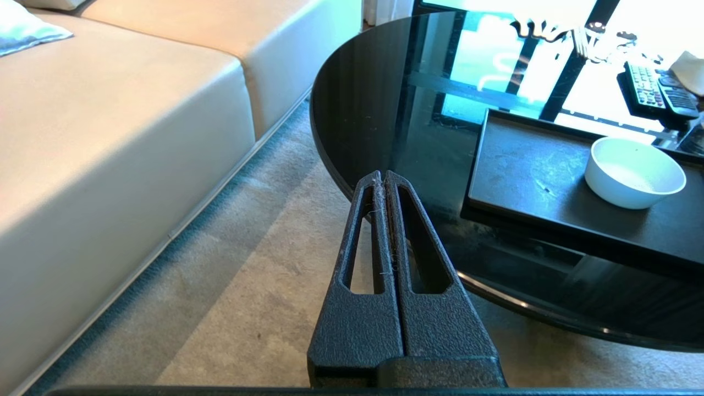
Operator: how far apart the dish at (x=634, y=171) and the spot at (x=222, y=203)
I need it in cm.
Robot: 99.7 cm
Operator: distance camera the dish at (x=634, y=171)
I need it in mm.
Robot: 548 mm
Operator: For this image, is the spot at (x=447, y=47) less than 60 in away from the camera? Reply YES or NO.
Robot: YES
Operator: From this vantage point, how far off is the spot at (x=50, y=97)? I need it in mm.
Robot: 674 mm
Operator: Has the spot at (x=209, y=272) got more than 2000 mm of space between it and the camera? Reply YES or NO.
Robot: NO
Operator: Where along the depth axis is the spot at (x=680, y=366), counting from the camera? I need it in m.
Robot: 0.792 m
